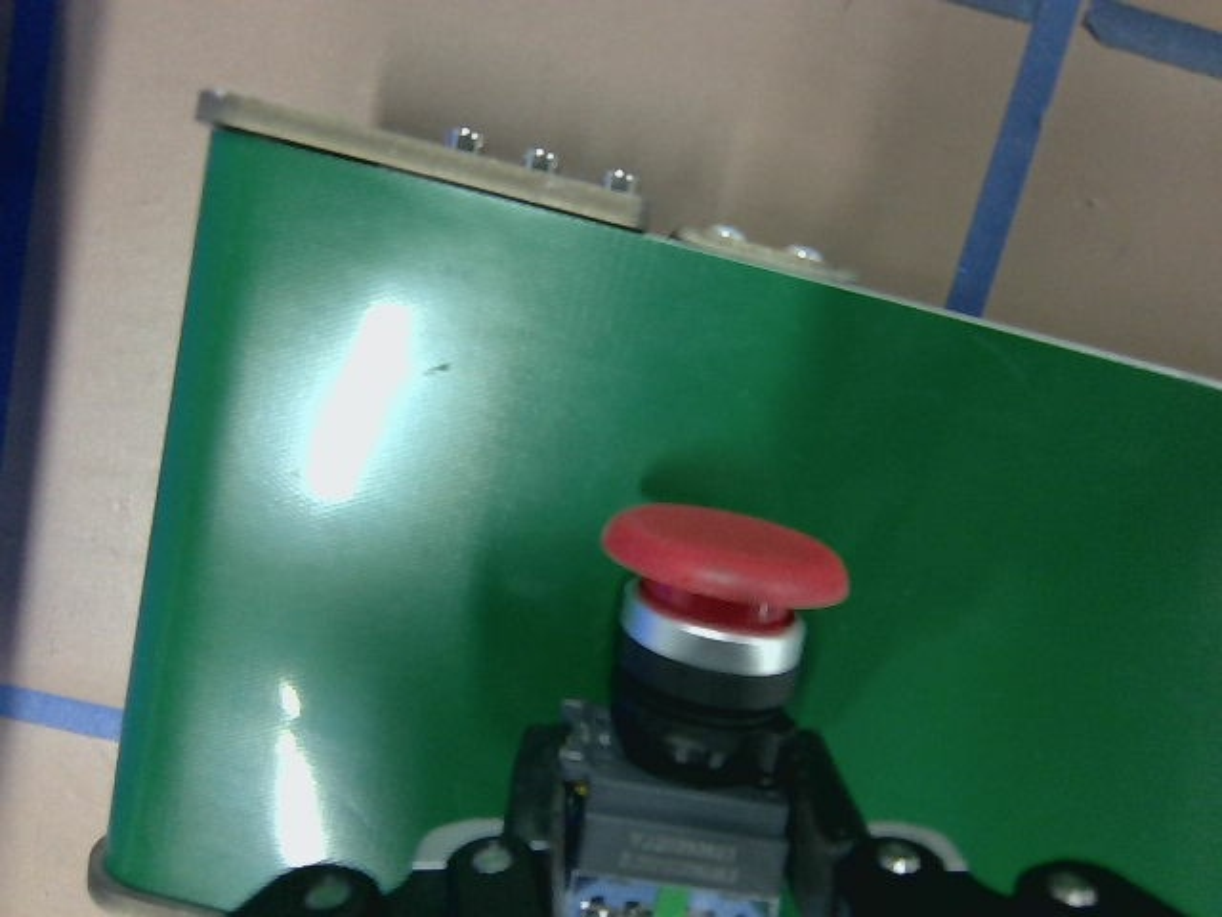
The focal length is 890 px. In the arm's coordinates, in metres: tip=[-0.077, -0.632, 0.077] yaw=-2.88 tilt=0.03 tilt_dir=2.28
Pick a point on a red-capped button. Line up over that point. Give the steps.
Red-capped button: at (757, 568)
Where the gripper would land: (684, 779)
Gap right in the picture ≈ 0.010 m
Gap up in the picture ≈ 0.044 m
Picture right, in the arm's axes = (cos(yaw), sin(yaw)) = (cos(-2.88), sin(-2.88)) = (-0.966, -0.259)
Picture up, in the arm's axes = (-sin(yaw), cos(yaw)) = (0.259, -0.966)
Move = gap right × picture right + gap up × picture up = 0.010 × (-0.966, -0.259) + 0.044 × (0.259, -0.966) = (0.002, -0.045) m
Goal = tip + move = (-0.077, -0.632) + (0.002, -0.045) = (-0.075, -0.677) m
Distance to move = √(0.002² + (-0.045)²) = 0.045 m
Lined up to begin with (within 0.02 m)? 0.045 ≥ 0.02, so no
